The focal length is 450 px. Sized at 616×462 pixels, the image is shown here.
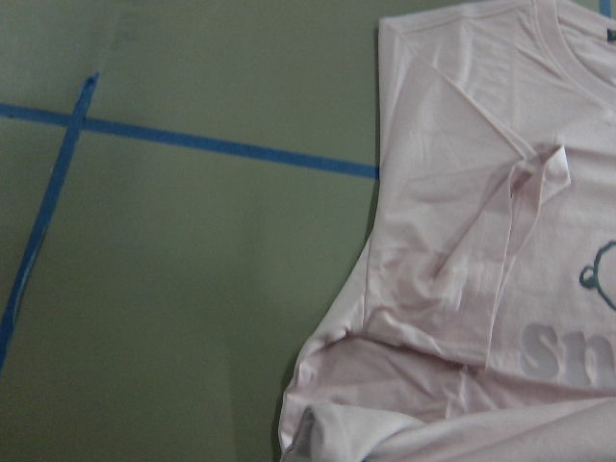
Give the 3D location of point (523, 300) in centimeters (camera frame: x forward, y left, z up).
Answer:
(30.2, -14.5, -4.5)

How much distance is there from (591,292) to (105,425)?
0.328 m

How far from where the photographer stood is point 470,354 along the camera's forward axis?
29.0cm

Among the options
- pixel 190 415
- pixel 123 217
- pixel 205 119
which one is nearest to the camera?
pixel 190 415

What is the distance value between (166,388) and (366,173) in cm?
19.6

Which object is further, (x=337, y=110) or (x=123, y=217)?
(x=337, y=110)

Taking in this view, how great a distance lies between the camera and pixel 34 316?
0.287 meters

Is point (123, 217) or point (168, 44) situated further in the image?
point (168, 44)

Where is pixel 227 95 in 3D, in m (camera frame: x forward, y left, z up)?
(0.338, 0.061, 0.104)

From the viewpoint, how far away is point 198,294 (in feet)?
0.969

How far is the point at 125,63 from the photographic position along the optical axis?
13.48 inches

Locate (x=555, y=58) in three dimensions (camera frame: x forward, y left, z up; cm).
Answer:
(35.8, -19.9, 14.1)

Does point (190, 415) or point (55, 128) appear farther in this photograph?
point (55, 128)

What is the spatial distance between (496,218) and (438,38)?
154 millimetres

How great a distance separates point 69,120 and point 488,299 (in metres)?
0.323

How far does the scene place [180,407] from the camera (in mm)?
275

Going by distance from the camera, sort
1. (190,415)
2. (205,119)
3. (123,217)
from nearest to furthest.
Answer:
(190,415), (123,217), (205,119)

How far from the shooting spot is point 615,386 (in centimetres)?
28.8

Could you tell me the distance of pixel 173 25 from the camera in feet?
1.161

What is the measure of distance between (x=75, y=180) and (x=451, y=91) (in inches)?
11.17

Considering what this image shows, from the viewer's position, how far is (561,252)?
1.024 feet

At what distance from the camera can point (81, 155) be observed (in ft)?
1.048

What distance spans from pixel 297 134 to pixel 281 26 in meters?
0.097
